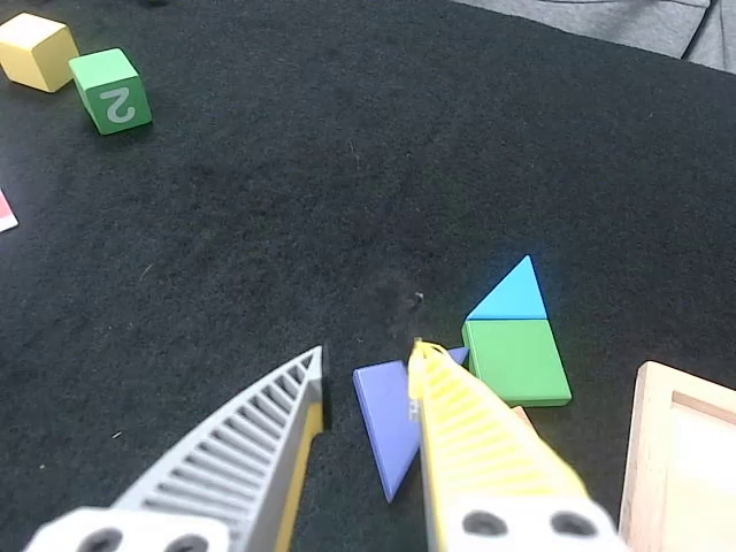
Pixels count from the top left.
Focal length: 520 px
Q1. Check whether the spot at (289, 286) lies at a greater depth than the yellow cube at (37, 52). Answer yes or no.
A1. No

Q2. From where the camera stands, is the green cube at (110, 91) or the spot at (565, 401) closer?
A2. The spot at (565, 401)

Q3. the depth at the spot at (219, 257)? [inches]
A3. 9.0 inches

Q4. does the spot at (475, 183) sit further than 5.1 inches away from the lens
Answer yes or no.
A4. Yes

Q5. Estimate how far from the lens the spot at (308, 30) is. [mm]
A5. 342 millimeters

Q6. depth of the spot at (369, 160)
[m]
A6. 0.271 meters

